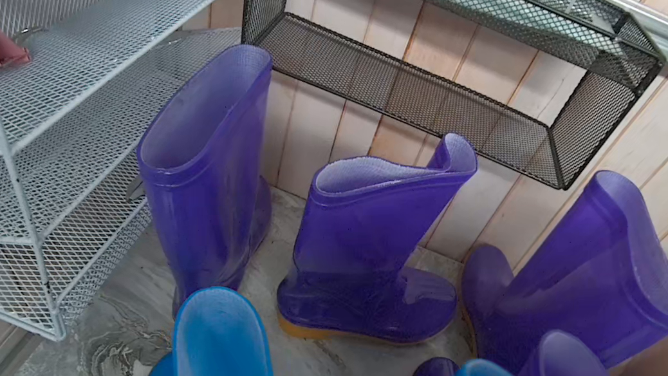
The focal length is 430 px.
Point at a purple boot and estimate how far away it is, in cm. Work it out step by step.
Position in the image: (598, 286)
Edge pixels: (543, 244), (611, 367)
Size in pixels = √((611 - 543)² + (367 - 244)²) = 141 px
Real size ≈ 12.6 cm
Distance from the camera = focal length × real size / size in pixels = 430 × 12.6 / 141 = 38.4 cm
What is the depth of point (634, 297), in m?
0.326
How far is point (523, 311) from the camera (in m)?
0.456
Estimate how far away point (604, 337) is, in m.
0.355
